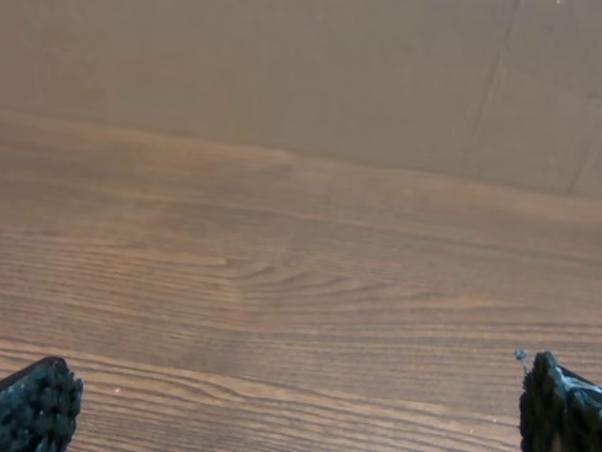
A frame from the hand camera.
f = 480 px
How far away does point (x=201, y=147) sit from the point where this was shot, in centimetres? 60.0 cm, roughly.
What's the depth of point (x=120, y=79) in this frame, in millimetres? The depth is 597 mm.
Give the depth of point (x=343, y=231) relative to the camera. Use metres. Estimated at 0.468 m.
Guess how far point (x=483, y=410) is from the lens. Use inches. Roughly 11.9 in from the viewpoint.
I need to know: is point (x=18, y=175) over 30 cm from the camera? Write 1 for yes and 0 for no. 1
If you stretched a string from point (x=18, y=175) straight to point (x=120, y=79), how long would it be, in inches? They're about 7.3 in apart.
